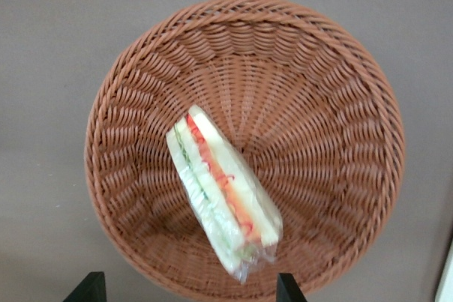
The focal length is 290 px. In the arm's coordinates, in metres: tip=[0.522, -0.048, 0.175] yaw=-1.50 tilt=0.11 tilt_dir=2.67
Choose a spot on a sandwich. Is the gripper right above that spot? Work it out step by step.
Sandwich: at (223, 197)
Spot straight below the gripper: (204, 226)
Offset right in the image ≈ 0.015 m
Offset up in the image ≈ 0.022 m
Image right, in the arm's axes = (cos(yaw), sin(yaw)) = (cos(-1.50), sin(-1.50)) = (0.071, -0.997)
Image up, in the arm's axes = (-sin(yaw), cos(yaw)) = (0.997, 0.071)
Move = offset right × image right + offset up × image up = 0.015 × (0.071, -0.997) + 0.022 × (0.997, 0.071) = (0.023, -0.013) m
New position = tip + move = (0.522, -0.048) + (0.023, -0.013) = (0.545, -0.061) m
Length of the move = √(0.023² + (-0.013)²) = 0.026 m
Lined up (within 0.02 m)? 0.026 ≥ 0.02, so no
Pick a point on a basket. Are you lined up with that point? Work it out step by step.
Basket: at (333, 112)
Spot straight below the gripper: (204, 226)
Offset right in the image ≈ 0.123 m
Offset up in the image ≈ 0.085 m
Image right, in the arm's axes = (cos(yaw), sin(yaw)) = (cos(-1.50), sin(-1.50)) = (0.071, -0.997)
Image up, in the arm's axes = (-sin(yaw), cos(yaw)) = (0.997, 0.071)
Move = offset right × image right + offset up × image up = 0.123 × (0.071, -0.997) + 0.085 × (0.997, 0.071) = (0.093, -0.117) m
New position = tip + move = (0.522, -0.048) + (0.093, -0.117) = (0.615, -0.165) m
Length of the move = √(0.093² + (-0.117)²) = 0.149 m
Lined up (within 0.02 m)? 0.149 ≥ 0.02, so no
